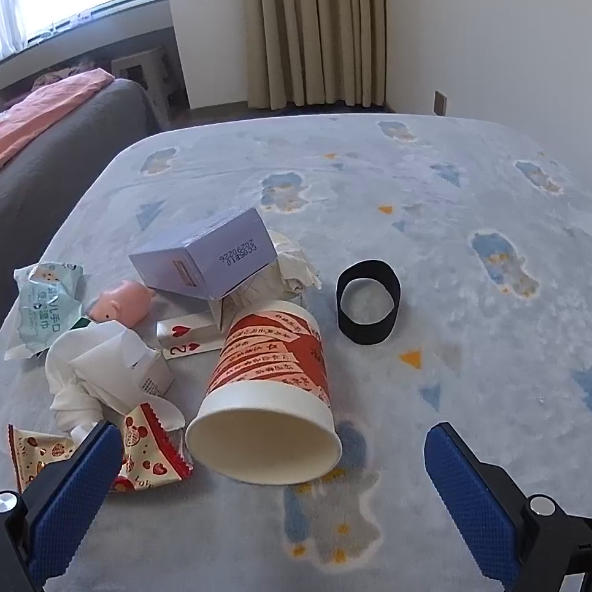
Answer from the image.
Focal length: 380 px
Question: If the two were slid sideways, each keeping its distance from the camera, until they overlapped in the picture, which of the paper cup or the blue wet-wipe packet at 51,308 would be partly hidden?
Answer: The blue wet-wipe packet

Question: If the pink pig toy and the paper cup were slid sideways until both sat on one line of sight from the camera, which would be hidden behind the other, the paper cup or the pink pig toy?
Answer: The pink pig toy

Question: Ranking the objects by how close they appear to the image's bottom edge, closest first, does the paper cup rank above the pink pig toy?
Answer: Yes

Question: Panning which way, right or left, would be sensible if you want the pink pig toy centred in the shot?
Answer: Left

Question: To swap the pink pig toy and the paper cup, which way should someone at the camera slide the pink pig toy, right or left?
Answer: Right

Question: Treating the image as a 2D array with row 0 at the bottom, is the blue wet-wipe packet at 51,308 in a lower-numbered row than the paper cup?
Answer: No

